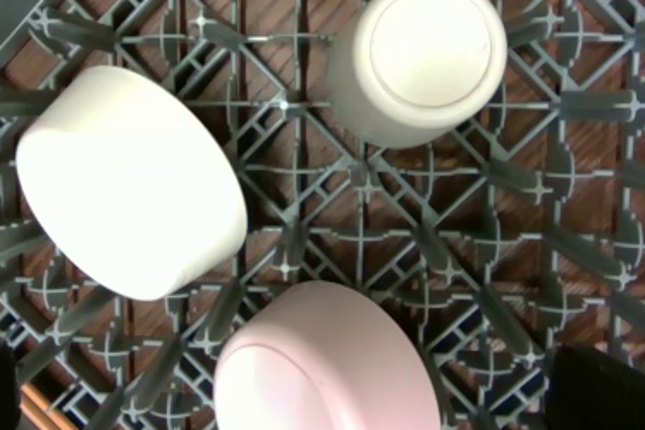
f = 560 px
### If the gripper traveled in a straight line from the camera to each object, which trip would be shorter, the white cup at (131,186) or the wooden stick at (57,427)?
The white cup

### If the wooden stick at (57,427) swapped spots with whatever lies at the centre of the frame, would the wooden stick at (57,427) head left or right?
Right

### If a ripple spread out evenly in all directions from the camera, which object would it pass second, the white cup at (131,186) or the wooden stick at (57,427)?
The wooden stick

### Swinging the camera to the right, is the white cup at (131,186) lost from view earlier or later than the middle of the current shot?
Earlier

